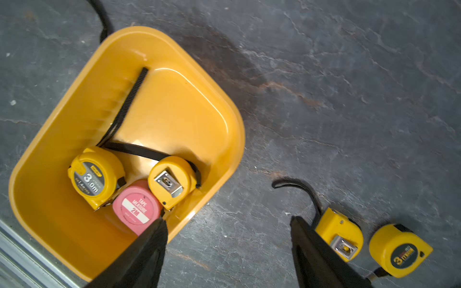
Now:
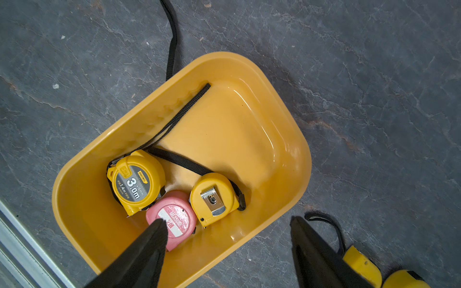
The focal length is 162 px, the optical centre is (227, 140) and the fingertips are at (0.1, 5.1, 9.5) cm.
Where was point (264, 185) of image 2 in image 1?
[221, 159]
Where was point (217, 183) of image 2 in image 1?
[170, 166]
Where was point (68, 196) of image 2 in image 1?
[28, 200]
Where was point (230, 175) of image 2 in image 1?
[188, 155]
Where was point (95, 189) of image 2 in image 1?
[61, 190]
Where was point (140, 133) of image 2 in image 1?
[90, 130]
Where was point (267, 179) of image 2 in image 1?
[224, 153]
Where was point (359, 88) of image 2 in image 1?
[308, 37]
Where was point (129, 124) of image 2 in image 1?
[66, 123]
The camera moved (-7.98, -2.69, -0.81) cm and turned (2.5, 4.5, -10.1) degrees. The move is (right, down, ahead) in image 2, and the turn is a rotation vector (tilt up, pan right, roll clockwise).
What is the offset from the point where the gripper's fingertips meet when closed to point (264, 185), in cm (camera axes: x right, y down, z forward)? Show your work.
Match in image 1: (221, 159)
Lens distortion: small
Corrected for the turn = (221, 159) rotated by (-2.5, -4.5, 10.1) degrees = (204, 164)
Parallax in x = 204 - 264 = -60 px
Pixels from centre = 204 - 227 = -23 px
Depth = (focal length * move right - pixels from centre * move ahead) / parallax = (162 * (-7.98) - (-23) * (-0.81)) / (-60) = (-1292.76 - 18.63) / (-60) = -1311.39 / (-60) = 21.9 cm
Right of the camera ~ 5.0 cm
Down from the camera ~ 5.7 cm
Offset = (right, down, depth) - fingertips = (5.0, 5.7, 21.9) - (0.1, 5.1, 9.5) = (4.9, 0.6, 12.4) cm
Is that point where the fingertips would close? no
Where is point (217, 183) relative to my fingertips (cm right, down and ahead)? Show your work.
Match in image 1: (170, 166)
Lens distortion: small
Corrected for the turn = (170, 166) rotated by (-2.5, -4.5, 10.1) degrees = (150, 162)
Parallax in x = 150 - 217 = -67 px
Pixels from centre = 150 - 227 = -77 px
Depth = (focal length * move right - pixels from centre * move ahead) / parallax = (162 * (-7.98) - (-77) * (-0.81)) / (-67) = (-1292.76 - 62.37) / (-67) = -1355.13 / (-67) = 20.2 cm
Right of the camera ~ -1.2 cm
Down from the camera ~ 5.0 cm
Offset = (right, down, depth) - fingertips = (-1.2, 5.0, 20.2) - (0.1, 5.1, 9.5) = (-1.3, -0.1, 10.7) cm
Is that point where the fingertips would close? no
